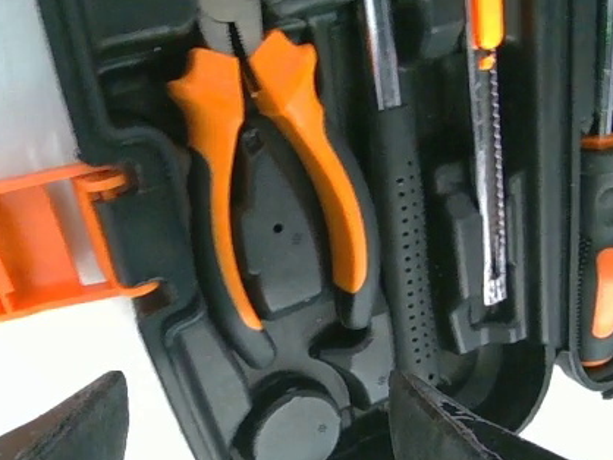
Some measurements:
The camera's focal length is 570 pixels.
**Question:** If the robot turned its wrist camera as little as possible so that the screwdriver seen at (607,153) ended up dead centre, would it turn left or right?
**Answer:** right

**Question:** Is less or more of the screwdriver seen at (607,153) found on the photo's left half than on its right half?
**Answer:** less

